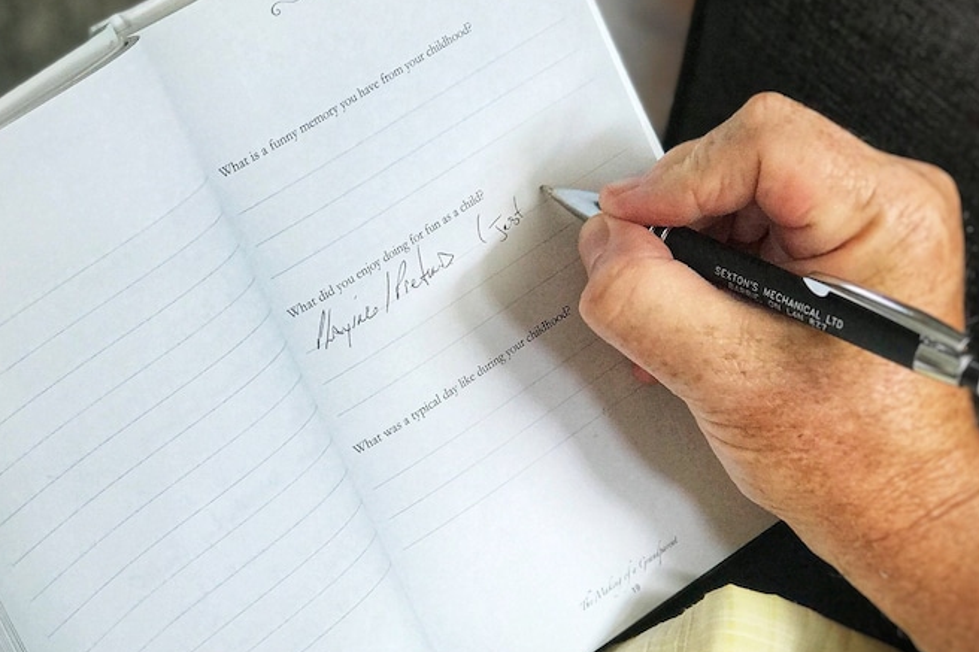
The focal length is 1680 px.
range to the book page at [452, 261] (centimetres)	47
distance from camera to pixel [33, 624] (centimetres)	42
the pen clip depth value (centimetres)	41
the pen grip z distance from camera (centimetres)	43
